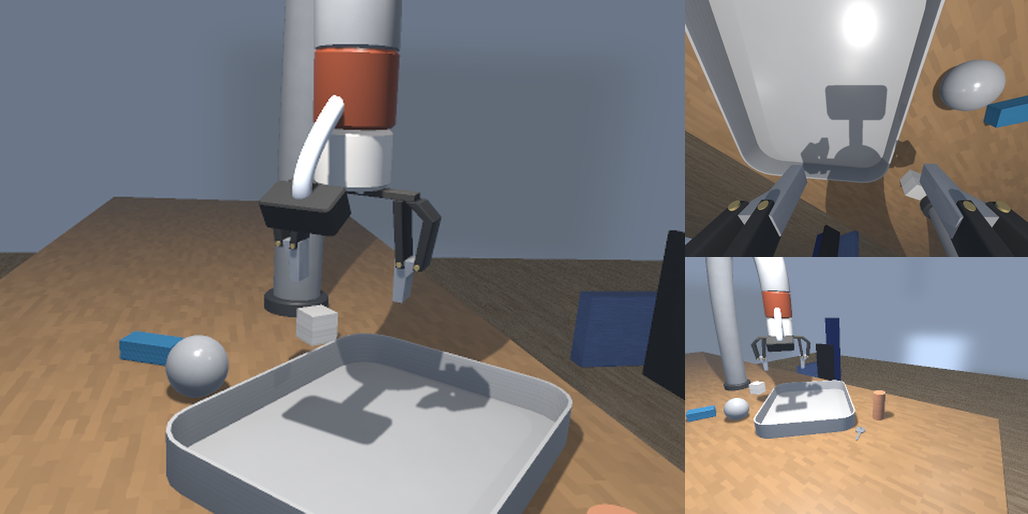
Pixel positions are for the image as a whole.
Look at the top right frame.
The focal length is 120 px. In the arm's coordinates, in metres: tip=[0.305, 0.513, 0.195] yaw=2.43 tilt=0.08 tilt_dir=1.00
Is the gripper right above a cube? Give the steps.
Cube: pixel (913, 185)
Going straight down, the gripper lands at: (860, 115)
Error right in the image ≈ 0.094 m
Error up in the image ≈ -0.132 m
Image right, in the arm's axes = (cos(yaw), sin(yaw)) = (cos(2.43), sin(2.43)) = (-0.757, 0.653)
Image up, in the arm's axes = (-sin(yaw), cos(yaw)) = (-0.653, -0.757)
Move = error right * image right + error up * image up = 0.094 * (-0.757, 0.653) + (-0.132) * (-0.653, -0.757) = (0.015, 0.161) m
Target = tip + move = (0.305, 0.513) + (0.015, 0.161) = (0.320, 0.674) m
Distance to move = sqrt(0.015^2 + 0.161^2) = 0.162 m
Lined up (within 0.02 m)? 0.162 >= 0.02, so no
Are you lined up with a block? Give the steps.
Block: pixel (1007, 112)
Going straight down, the gripper lands at: (860, 115)
Error right in the image ≈ 0.200 m
Error up in the image ≈ 0.006 m
Image right, in the arm's axes = (cos(yaw), sin(yaw)) = (cos(2.43), sin(2.43)) = (-0.757, 0.653)
Image up, in the arm's axes = (-sin(yaw), cos(yaw)) = (-0.653, -0.757)
Move = error right * image right + error up * image up = 0.200 * (-0.757, 0.653) + 0.006 * (-0.653, -0.757) = (-0.155, 0.126) m
Target = tip + move = (0.305, 0.513) + (-0.155, 0.126) = (0.150, 0.639) m
Distance to move = sqrt((-0.155)^2 + 0.126^2) = 0.200 m
Lined up (within 0.02 m)? 0.200 >= 0.02, so no
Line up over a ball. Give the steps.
Ball: pixel (972, 85)
Going straight down, the gripper lands at: (860, 115)
Error right in the image ≈ 0.113 m
Error up in the image ≈ 0.050 m
Image right, in the arm's axes = (cos(yaw), sin(yaw)) = (cos(2.43), sin(2.43)) = (-0.757, 0.653)
Image up, in the arm's axes = (-sin(yaw), cos(yaw)) = (-0.653, -0.757)
Move = error right * image right + error up * image up = 0.113 * (-0.757, 0.653) + 0.050 * (-0.653, -0.757) = (-0.118, 0.036) m
Target = tip + move = (0.305, 0.513) + (-0.118, 0.036) = (0.187, 0.549) m
Distance to move = sqrt((-0.118)^2 + 0.036^2) = 0.123 m
Lined up before moving (within 0.02 m)? 0.123 >= 0.02, so no
